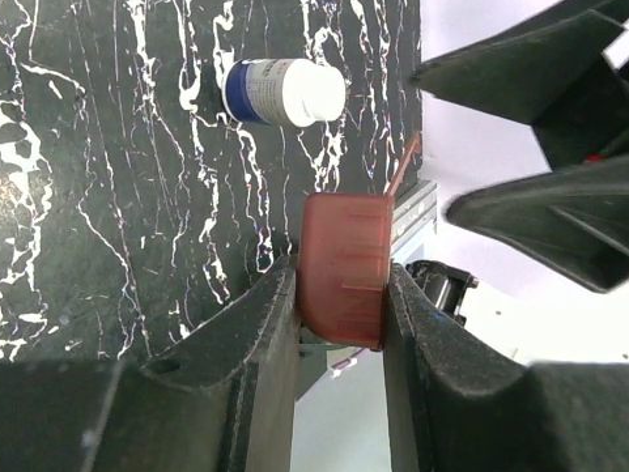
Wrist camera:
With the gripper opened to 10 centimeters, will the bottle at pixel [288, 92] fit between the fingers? yep
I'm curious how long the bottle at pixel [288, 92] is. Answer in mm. around 95 millimeters
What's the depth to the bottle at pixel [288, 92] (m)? Maybe 0.368 meters.
